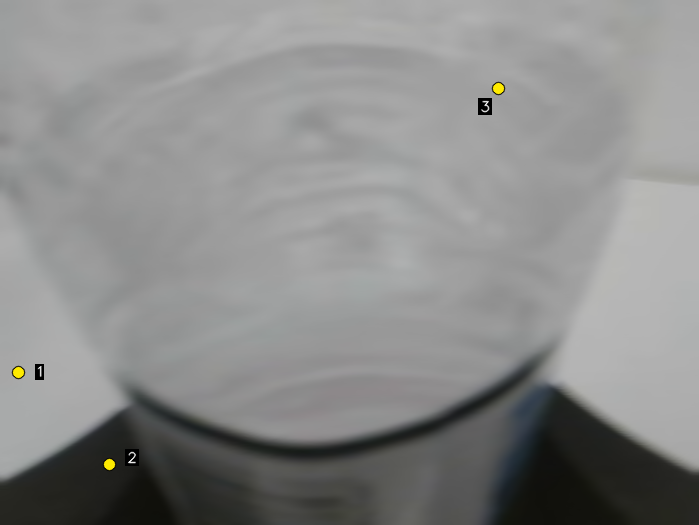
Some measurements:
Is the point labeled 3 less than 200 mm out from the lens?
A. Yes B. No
B. No
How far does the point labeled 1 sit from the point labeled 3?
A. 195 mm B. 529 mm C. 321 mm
C. 321 mm
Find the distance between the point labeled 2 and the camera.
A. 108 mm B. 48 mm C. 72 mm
C. 72 mm
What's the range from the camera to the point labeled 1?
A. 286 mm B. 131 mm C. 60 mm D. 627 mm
A. 286 mm
